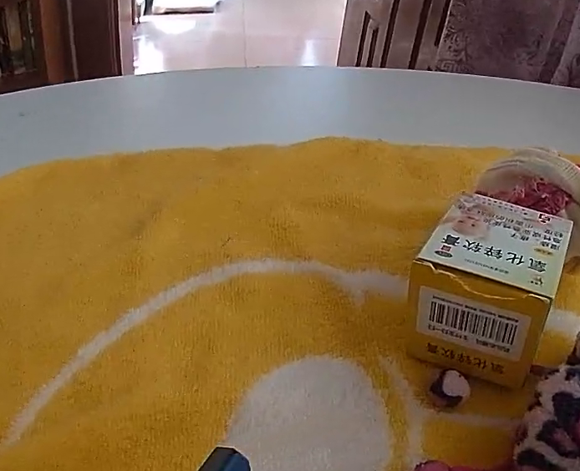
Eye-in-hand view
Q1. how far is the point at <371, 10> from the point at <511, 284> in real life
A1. 135.7 cm

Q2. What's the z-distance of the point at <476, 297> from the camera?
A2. 14.4 cm

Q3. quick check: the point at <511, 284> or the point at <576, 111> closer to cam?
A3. the point at <511, 284>

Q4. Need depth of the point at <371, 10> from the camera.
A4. 132.7 cm

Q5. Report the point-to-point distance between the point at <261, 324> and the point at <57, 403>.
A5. 8.1 cm

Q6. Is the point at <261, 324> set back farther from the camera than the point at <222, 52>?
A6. no

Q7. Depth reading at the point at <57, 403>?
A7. 16.0 cm

